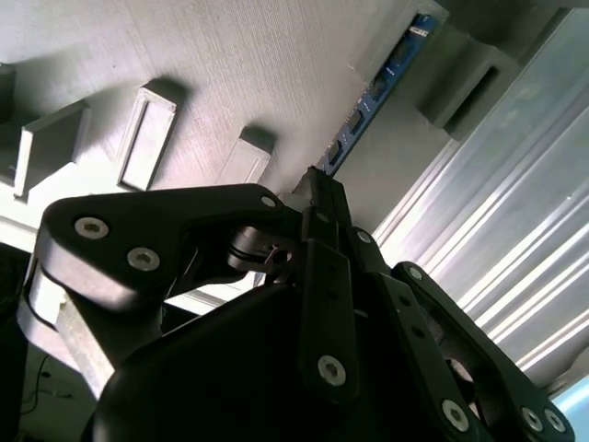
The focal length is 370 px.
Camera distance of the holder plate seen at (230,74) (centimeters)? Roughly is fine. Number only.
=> 16
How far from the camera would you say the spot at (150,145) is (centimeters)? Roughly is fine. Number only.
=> 17
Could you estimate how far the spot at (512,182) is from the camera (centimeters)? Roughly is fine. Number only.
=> 19
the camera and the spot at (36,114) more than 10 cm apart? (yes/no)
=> Yes.
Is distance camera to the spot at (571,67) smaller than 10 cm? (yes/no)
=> No.
